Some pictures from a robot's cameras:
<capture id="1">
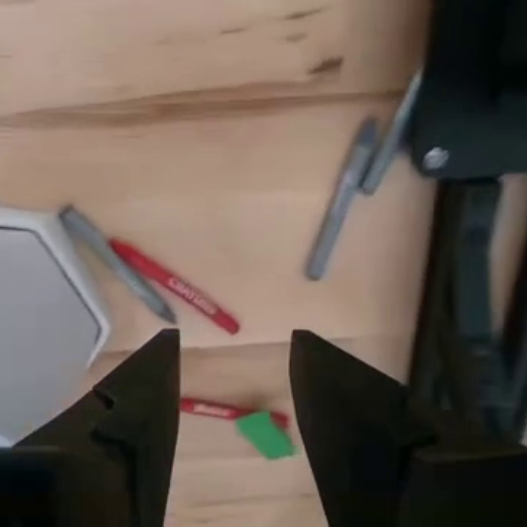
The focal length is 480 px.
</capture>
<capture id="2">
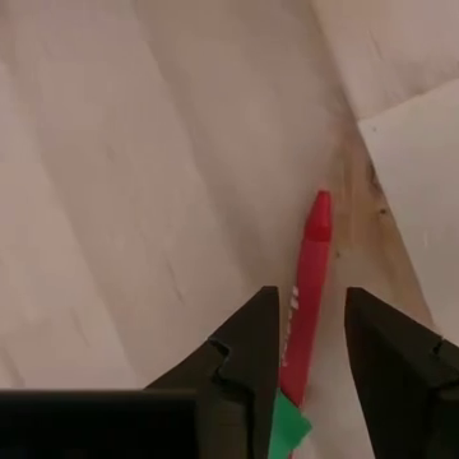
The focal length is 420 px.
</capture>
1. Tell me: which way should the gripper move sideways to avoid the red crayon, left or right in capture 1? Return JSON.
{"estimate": "right"}
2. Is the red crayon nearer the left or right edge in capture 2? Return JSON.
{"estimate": "right"}
